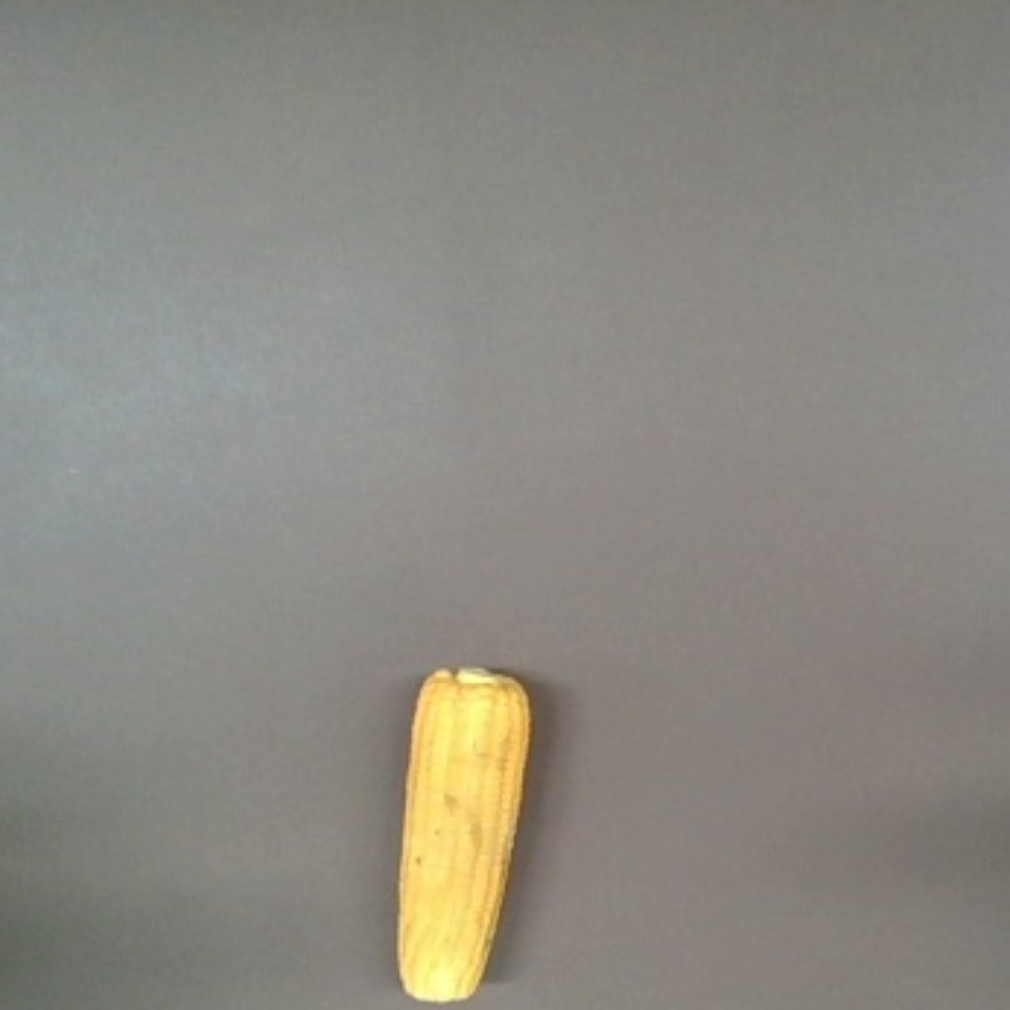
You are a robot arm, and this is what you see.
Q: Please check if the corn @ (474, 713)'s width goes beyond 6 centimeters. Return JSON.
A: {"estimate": false}
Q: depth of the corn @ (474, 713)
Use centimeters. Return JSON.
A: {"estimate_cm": 48.5}
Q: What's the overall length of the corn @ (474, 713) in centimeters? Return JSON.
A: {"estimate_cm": 15.2}
